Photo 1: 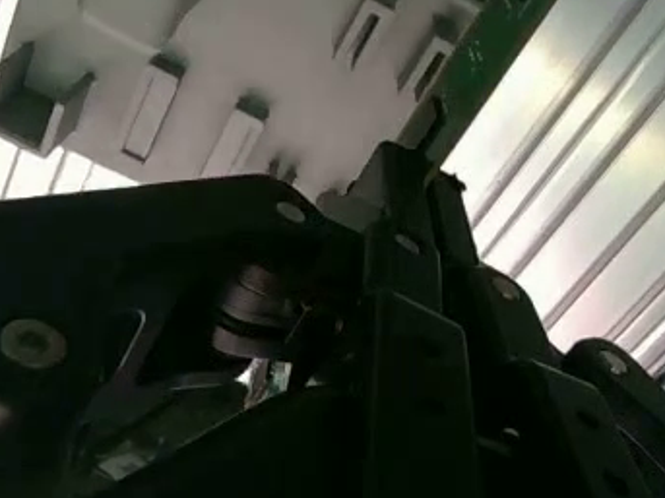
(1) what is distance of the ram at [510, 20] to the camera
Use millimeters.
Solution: It's 160 millimeters away.
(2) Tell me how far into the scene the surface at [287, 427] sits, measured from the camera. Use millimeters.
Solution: Around 82 millimeters.
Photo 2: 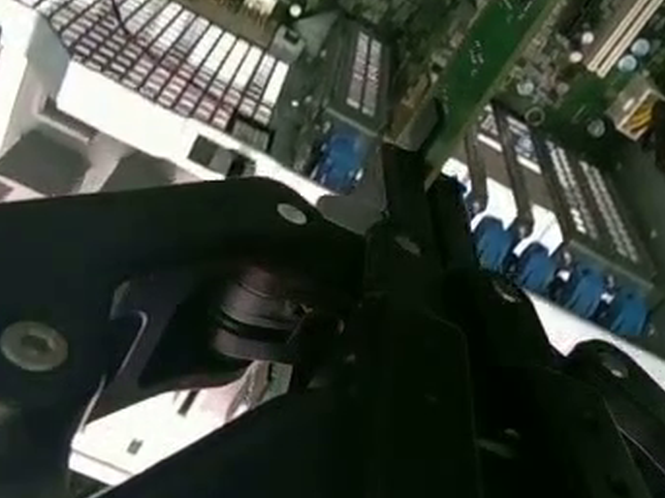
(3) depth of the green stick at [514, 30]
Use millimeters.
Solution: I'd estimate 159 millimeters.
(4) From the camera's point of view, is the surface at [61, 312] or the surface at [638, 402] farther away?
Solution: The surface at [638, 402] sits farther back.
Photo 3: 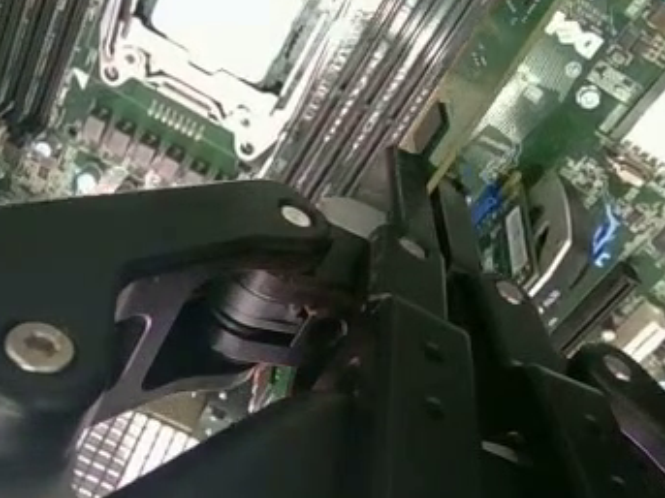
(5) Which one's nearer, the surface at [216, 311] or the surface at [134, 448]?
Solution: The surface at [216, 311] is closer.
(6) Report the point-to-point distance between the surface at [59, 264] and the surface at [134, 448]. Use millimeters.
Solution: Approximately 249 millimeters.
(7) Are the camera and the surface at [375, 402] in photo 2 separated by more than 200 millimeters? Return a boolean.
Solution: False
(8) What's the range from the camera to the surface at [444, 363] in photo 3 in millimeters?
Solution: The depth is 93 millimeters.
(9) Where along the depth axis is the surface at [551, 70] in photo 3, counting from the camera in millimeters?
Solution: Maybe 256 millimeters.
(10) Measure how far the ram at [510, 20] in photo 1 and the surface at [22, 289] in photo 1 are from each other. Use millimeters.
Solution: Just about 118 millimeters.
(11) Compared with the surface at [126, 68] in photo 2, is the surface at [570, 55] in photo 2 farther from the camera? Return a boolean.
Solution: True
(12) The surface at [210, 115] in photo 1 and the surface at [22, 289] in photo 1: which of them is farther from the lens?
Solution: the surface at [210, 115] in photo 1
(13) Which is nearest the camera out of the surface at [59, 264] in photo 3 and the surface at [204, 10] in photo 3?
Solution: Pretty sure it's the surface at [59, 264] in photo 3.
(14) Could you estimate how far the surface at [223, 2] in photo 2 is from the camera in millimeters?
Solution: The surface at [223, 2] in photo 2 sits about 333 millimeters away.
